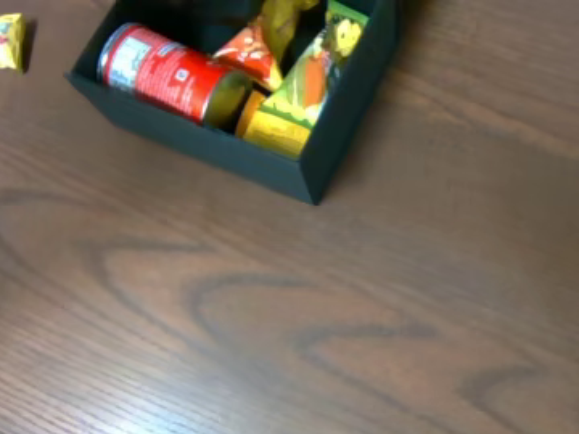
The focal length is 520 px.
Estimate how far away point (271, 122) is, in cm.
42.2
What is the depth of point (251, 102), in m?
0.43
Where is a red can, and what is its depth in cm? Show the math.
Location: (150, 66)
Endpoints: (105, 46), (238, 107)
Span in the image = √((238 - 105)² + (107 - 46)²) = 146 px
True span ≈ 10.8 cm
Distance from the camera = focal length × true span / span in the image = 520 × 10.8 / 146 = 38.5 cm
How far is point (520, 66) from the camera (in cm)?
46.5
